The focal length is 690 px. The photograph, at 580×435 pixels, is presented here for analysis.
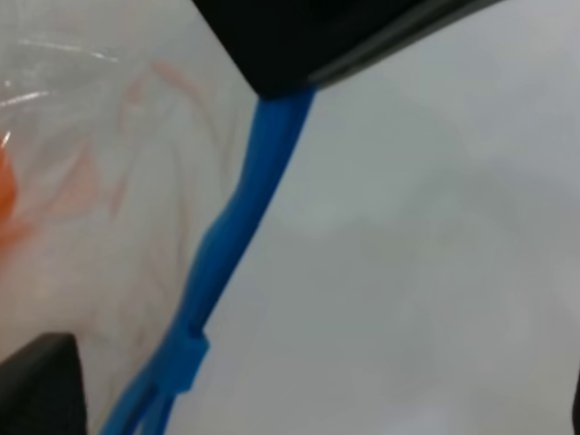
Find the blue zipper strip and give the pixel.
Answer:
[222, 239]

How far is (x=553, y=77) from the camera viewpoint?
26.6cm

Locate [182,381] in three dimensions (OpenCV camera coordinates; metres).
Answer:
(-0.035, 0.054, 0.229)

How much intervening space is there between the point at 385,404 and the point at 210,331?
6.3 centimetres

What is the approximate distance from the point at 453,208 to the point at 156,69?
127 millimetres

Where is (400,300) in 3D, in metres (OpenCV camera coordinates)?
(0.038, 0.028, 0.236)

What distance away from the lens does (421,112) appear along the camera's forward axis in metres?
0.264

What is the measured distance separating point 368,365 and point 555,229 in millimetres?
82

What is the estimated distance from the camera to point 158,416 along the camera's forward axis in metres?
0.225

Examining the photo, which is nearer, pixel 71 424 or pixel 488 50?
pixel 71 424

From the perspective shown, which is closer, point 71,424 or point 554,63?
point 71,424

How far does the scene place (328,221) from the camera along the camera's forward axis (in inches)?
9.84

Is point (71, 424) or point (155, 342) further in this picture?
point (155, 342)

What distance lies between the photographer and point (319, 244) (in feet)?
0.809

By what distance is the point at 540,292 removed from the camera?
9.16 inches

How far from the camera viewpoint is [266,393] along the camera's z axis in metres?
0.226

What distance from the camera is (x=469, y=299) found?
0.234 m

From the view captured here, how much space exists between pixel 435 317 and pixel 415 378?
22 mm
